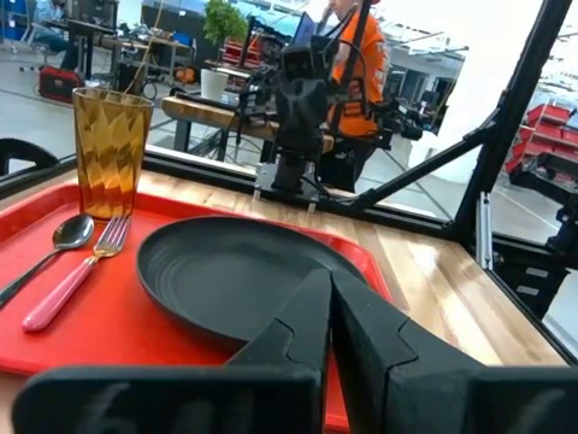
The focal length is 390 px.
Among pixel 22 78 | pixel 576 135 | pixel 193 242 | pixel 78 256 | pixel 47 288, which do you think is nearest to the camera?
pixel 47 288

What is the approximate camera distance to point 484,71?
4411mm

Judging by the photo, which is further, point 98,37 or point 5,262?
point 98,37

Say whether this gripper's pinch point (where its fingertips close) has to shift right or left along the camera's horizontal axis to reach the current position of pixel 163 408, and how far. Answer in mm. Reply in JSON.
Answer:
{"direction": "left", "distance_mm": 24}

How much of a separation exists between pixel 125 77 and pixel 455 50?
4109 millimetres

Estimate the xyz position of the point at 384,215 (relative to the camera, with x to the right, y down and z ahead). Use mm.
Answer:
(193, -3, 779)

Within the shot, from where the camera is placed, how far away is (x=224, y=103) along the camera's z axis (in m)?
1.875

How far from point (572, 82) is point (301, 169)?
16.577 ft

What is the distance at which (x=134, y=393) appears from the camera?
35 mm

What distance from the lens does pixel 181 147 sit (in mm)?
1907

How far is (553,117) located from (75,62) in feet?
19.407

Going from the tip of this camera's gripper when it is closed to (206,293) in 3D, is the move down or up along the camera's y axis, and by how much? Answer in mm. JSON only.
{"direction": "down", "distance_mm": 60}

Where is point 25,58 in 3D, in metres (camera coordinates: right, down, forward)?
(-3.486, -2.099, 5.215)

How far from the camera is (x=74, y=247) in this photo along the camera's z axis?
0.435m

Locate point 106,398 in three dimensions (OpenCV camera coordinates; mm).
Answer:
(-17, 17, 36)

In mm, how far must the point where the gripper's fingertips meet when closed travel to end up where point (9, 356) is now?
270

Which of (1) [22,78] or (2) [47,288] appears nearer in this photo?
(2) [47,288]

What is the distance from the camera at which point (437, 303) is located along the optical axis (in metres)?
0.520

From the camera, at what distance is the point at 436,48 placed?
181.08 inches

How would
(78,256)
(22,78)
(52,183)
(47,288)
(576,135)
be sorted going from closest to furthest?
(47,288)
(78,256)
(52,183)
(576,135)
(22,78)

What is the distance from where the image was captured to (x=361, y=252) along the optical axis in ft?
1.847

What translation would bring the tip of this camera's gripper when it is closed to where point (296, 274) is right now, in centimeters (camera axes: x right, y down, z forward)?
(-0.2, 5.2, 38.3)

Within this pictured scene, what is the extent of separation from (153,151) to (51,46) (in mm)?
5440

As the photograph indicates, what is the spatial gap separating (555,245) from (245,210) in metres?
0.671

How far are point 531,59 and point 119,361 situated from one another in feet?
2.476

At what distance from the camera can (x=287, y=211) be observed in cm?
72.1

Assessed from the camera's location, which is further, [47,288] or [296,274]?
[296,274]
